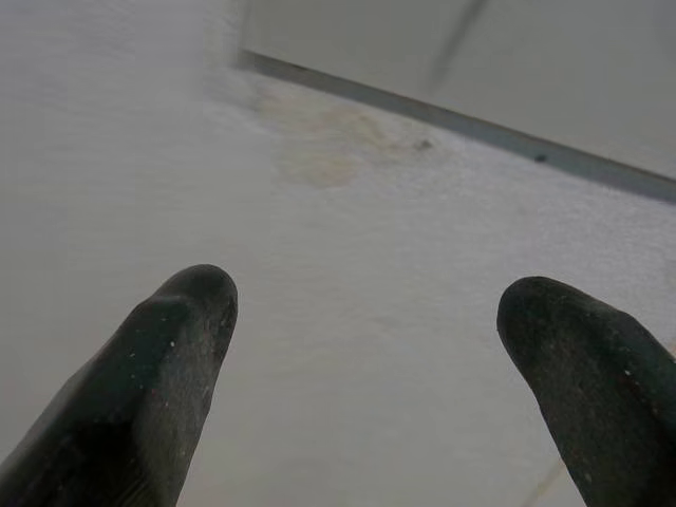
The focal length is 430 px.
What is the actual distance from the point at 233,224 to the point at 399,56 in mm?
124

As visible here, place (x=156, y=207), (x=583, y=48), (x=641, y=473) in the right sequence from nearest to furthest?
(x=641, y=473), (x=583, y=48), (x=156, y=207)

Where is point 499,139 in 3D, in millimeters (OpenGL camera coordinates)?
(75, 53, -204)

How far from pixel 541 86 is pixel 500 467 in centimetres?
28.5

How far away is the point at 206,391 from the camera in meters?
0.09

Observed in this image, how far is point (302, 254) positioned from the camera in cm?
25.0

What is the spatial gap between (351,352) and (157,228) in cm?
14.3

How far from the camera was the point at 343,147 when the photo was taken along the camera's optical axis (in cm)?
21.5

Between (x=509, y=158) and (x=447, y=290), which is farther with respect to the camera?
(x=447, y=290)

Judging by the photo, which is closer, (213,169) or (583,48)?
(583,48)

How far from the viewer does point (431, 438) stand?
1.067 ft

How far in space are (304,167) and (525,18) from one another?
11.7 centimetres

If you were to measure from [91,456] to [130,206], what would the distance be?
21.5cm

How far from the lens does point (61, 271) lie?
0.891 ft

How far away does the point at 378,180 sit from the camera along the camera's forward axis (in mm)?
222

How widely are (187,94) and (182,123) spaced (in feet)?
0.05

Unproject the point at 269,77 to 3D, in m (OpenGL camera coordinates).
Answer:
(-0.033, 0.081, -0.200)

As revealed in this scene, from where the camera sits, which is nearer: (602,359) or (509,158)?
(602,359)

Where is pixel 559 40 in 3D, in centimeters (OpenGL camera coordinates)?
(9.1, 8.8, -17.8)

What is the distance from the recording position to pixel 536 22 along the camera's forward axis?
0.18 m

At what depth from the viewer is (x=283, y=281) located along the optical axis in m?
0.26

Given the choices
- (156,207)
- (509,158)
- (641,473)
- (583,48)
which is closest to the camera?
(641,473)

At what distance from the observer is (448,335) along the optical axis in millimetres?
271
